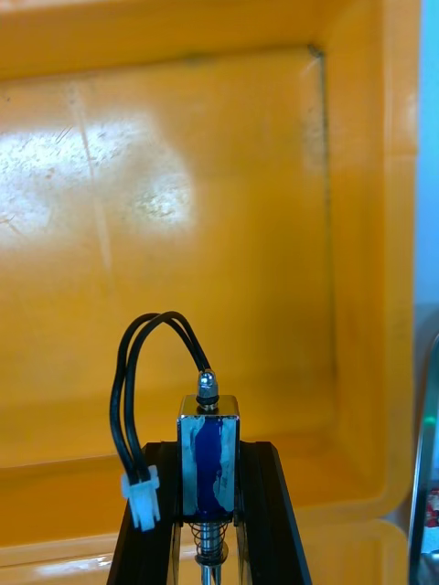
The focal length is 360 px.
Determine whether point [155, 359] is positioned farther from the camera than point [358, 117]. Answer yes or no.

Yes

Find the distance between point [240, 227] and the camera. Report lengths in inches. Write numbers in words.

Nine inches

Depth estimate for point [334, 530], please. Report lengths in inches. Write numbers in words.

Nine inches

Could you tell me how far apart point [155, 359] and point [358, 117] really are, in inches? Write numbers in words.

Eight inches

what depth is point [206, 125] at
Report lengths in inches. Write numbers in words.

Nine inches

